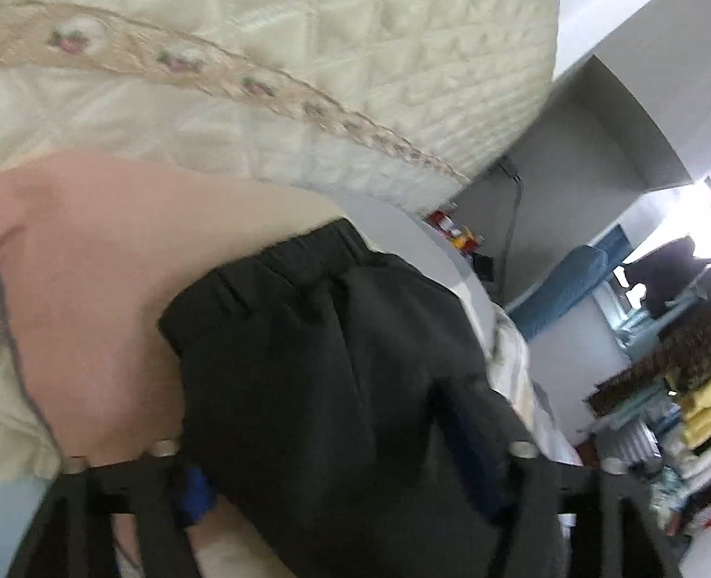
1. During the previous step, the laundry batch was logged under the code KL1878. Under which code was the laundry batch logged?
The laundry batch was logged under the code KL1878.
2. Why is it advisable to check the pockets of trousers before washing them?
Items left in the pockets, such as paper tissues or coins, may damage the laundry or the washing machine.
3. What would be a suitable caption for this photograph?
A dark cloth item before a gripper in a room with assorted textiles.
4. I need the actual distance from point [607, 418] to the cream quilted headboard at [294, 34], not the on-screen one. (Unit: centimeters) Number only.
261.1
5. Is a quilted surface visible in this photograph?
Yes, it is.
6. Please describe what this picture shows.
A black piece of fabric is seen close up between dark gripper fingers, with a cream quilted surface above it, a pink fabric item behind it, and assorted clothing in the background.
